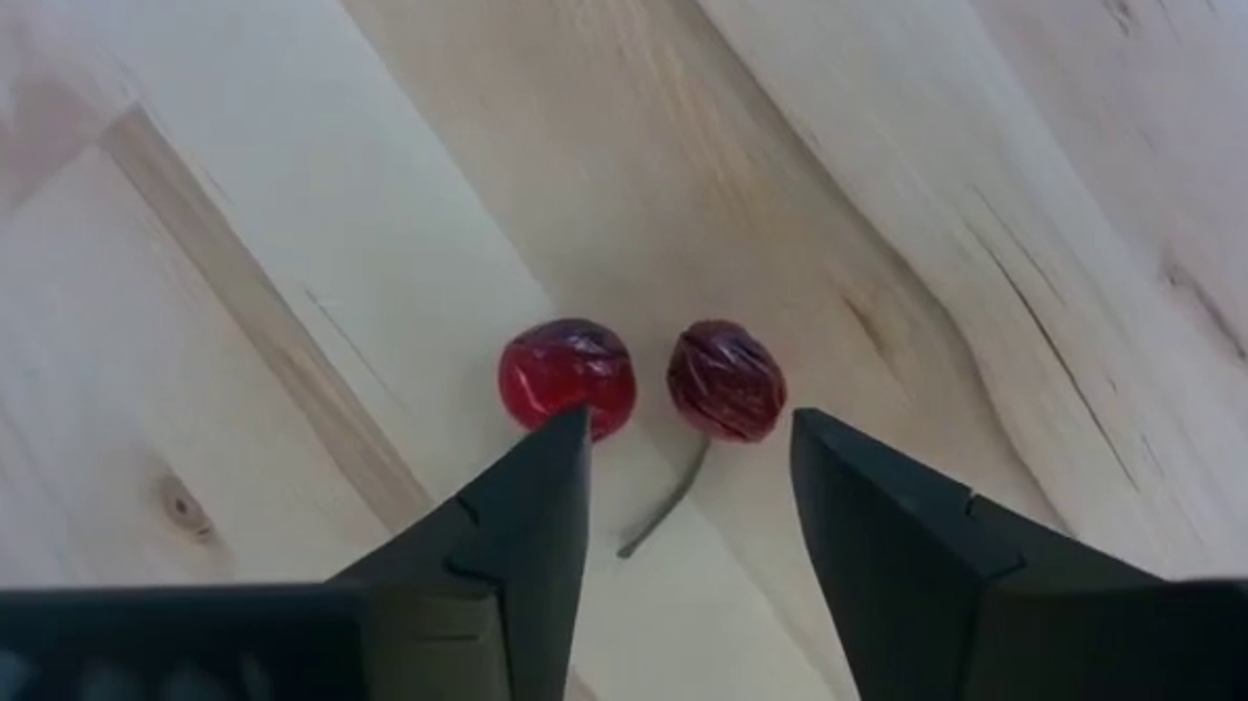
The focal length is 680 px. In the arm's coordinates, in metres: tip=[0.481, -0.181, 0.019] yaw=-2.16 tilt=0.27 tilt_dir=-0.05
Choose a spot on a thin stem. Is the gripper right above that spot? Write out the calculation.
Thin stem: at (657, 513)
Spot straight below the gripper: (711, 427)
Gap right in the picture ≈ -0.010 m
Gap up in the picture ≈ -0.021 m
Picture right, in the arm's axes = (cos(yaw), sin(yaw)) = (cos(-2.16), sin(-2.16)) = (-0.556, -0.831)
Picture up, in the arm's axes = (-sin(yaw), cos(yaw)) = (0.831, -0.556)
Move = gap right · picture right + gap up · picture up = -0.010 · (-0.556, -0.831) + (-0.021) · (0.831, -0.556) = (-0.012, 0.020) m
Goal = tip + move = (0.481, -0.181) + (-0.012, 0.020) = (0.469, -0.161) m
Length of the move = √((-0.012)² + 0.020²) = 0.023 m
Lined up (within 0.02 m)? 0.023 ≥ 0.02, so no
